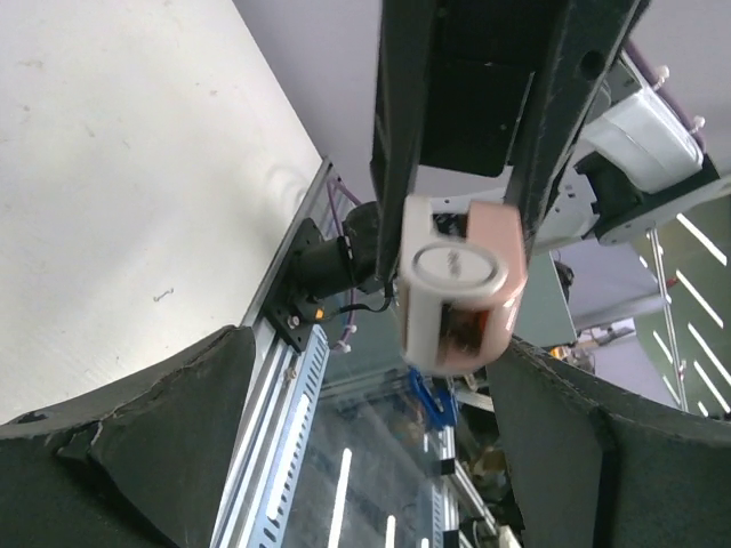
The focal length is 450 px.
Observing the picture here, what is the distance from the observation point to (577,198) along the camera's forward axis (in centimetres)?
46.1

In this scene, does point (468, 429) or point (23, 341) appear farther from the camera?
point (468, 429)

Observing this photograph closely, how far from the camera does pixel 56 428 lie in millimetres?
61

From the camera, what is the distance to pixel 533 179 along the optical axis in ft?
0.473

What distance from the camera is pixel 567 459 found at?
0.084 metres

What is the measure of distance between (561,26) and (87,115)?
31.6cm

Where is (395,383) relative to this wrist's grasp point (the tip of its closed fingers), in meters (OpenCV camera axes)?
(0.047, 0.148, 0.564)

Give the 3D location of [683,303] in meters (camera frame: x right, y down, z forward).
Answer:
(2.639, 0.205, 3.680)

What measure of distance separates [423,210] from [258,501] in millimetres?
305

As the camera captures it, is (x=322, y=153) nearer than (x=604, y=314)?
Yes

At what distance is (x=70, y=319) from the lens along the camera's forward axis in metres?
0.256

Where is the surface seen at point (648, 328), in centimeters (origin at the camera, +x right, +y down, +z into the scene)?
(220.1, 38.8, 346.0)

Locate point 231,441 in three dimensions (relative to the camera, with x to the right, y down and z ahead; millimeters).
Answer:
(-38, 46, 127)

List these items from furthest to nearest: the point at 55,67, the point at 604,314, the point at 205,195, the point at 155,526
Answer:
the point at 604,314 → the point at 205,195 → the point at 55,67 → the point at 155,526

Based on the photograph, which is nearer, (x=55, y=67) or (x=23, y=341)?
(x=23, y=341)

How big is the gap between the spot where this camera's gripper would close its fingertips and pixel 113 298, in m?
0.214

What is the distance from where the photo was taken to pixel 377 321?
28.64 inches

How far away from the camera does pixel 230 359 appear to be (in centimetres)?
12.5

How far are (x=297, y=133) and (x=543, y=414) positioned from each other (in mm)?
641

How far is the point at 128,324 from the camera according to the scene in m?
0.291

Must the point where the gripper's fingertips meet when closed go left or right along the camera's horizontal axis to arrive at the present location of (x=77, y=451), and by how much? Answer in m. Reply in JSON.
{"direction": "left", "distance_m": 0.040}

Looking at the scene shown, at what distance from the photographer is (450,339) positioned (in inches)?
4.32

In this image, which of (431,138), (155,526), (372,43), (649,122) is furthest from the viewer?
(372,43)

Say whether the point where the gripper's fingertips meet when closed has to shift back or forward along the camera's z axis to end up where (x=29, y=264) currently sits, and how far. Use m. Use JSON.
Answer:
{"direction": "forward", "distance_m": 0.096}

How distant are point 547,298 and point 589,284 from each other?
8.087 ft

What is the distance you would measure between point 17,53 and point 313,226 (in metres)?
0.360

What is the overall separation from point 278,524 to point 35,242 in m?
0.271
